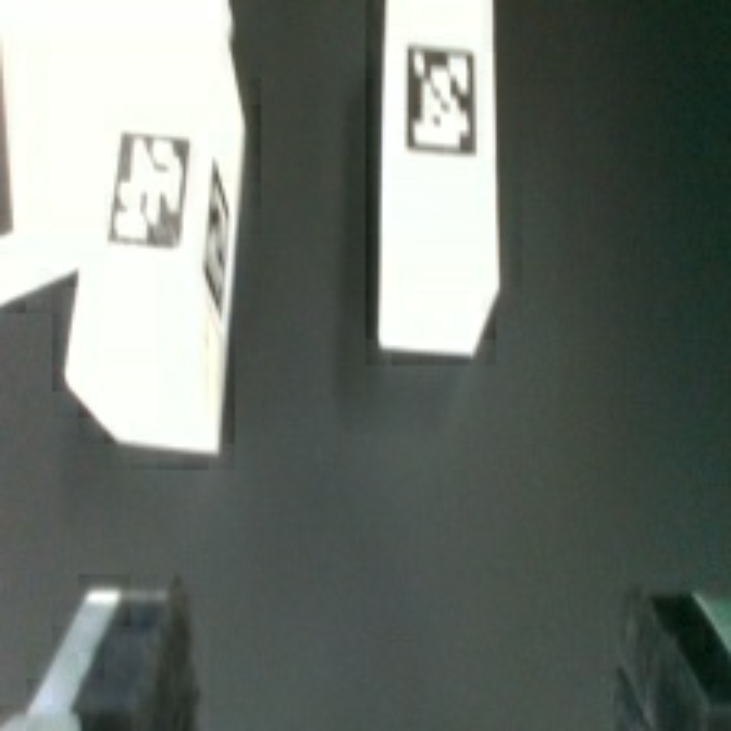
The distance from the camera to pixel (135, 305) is 12.9 centimeters.
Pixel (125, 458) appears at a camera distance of 15.2 centimeters.
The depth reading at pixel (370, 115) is 17.6 centimeters.
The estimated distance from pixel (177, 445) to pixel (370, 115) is 8.7 centimeters.
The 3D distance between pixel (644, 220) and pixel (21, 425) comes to 20.0 centimeters.
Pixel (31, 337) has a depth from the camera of 15.8 centimeters.
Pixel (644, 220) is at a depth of 17.3 centimeters.
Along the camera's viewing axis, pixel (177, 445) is 15.3 centimeters out.
